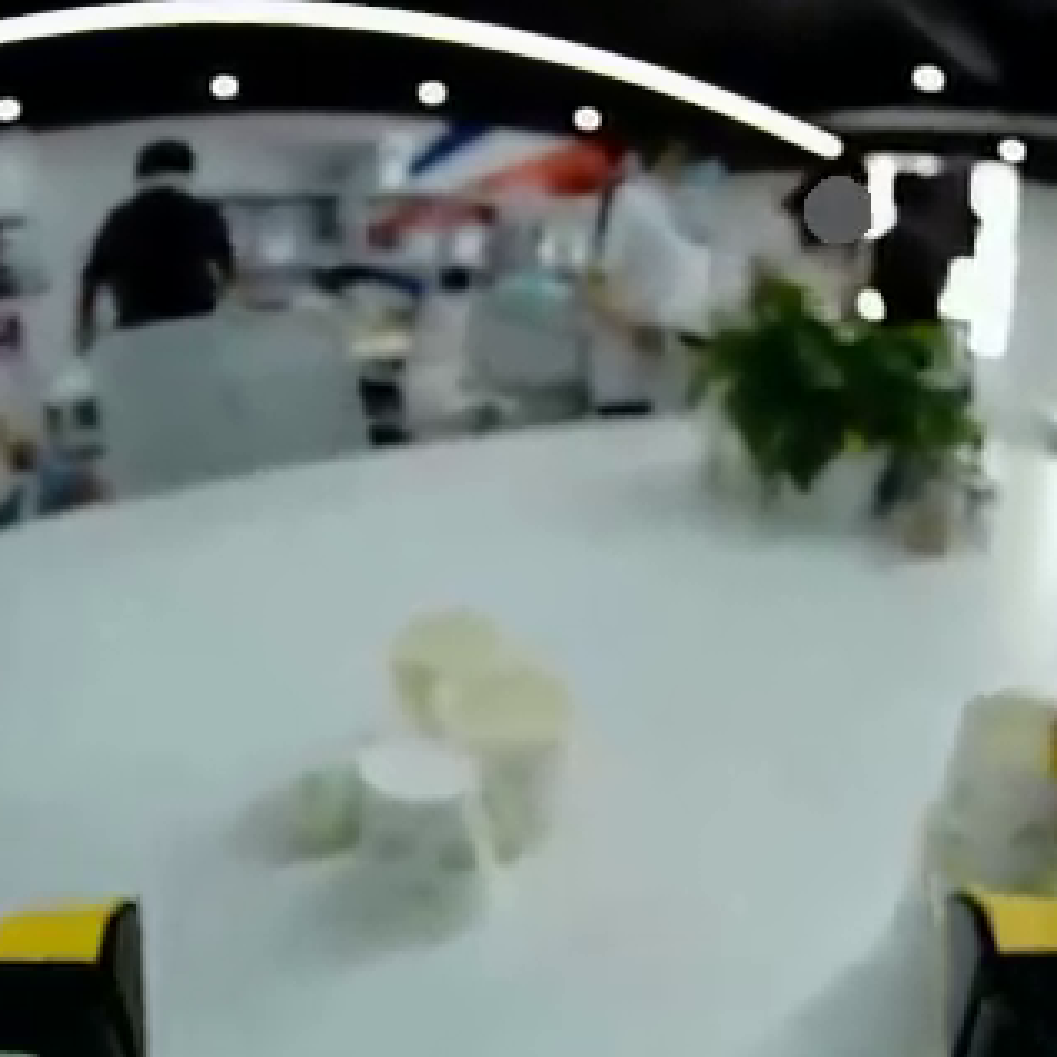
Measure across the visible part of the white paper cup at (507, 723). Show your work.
Real span ≈ 8.3 cm
Edge pixels: (482, 673), (553, 816)
Span in the image = √((553 − 482)² + (816 − 673)²) = 160 px
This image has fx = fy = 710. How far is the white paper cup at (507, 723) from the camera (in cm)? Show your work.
Depth = focal length × real span ÷ span in the image = 710 × 8.3 ÷ 160 = 36.8 cm
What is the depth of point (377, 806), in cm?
28.6
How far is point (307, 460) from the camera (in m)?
1.124
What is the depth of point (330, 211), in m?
4.410
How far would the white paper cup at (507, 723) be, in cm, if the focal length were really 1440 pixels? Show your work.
Depth = focal length × real span ÷ span in the image = 1440 × 8.3 ÷ 160 = 74.7 cm
